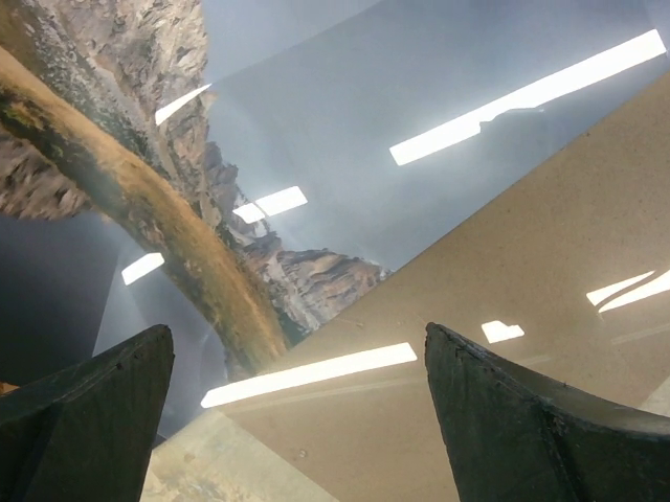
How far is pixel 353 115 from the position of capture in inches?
8.66

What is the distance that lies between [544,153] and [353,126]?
0.085 m

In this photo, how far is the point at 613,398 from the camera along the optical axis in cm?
20.8

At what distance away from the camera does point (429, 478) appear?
0.248m

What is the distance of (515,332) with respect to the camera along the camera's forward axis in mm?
215

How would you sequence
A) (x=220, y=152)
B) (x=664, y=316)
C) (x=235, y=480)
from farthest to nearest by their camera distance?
(x=235, y=480) > (x=220, y=152) > (x=664, y=316)

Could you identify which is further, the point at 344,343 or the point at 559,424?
the point at 344,343

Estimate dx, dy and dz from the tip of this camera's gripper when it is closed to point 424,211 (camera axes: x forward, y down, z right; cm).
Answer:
(7.0, -4.7, 5.4)

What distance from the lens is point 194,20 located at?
0.785 feet

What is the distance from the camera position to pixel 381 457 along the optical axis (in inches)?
10.09

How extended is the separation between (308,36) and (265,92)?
0.114ft

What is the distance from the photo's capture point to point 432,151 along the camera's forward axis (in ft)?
0.691

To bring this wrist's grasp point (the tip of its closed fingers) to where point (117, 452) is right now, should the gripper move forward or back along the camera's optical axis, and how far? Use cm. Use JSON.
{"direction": "back", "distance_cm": 4.8}

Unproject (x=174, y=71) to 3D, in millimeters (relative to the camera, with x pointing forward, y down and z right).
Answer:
(249, -101, -90)

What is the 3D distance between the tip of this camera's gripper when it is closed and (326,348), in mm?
109

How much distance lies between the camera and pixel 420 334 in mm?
231

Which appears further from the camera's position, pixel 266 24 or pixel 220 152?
pixel 220 152

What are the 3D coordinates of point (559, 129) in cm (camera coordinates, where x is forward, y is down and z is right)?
(19.2, -5.0, 9.1)

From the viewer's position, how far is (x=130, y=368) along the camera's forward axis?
10.7 centimetres

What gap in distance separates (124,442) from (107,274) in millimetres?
227

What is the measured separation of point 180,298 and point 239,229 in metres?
0.067

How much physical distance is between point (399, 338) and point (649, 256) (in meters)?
0.112

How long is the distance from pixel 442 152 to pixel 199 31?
144 millimetres

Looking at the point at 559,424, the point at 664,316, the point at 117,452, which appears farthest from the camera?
the point at 664,316

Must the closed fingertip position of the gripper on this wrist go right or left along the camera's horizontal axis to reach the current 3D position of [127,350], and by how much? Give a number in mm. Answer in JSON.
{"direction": "left", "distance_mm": 40}

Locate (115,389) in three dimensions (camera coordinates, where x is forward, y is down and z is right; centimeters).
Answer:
(9.9, 3.1, -5.0)

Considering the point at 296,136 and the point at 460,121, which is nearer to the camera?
the point at 460,121
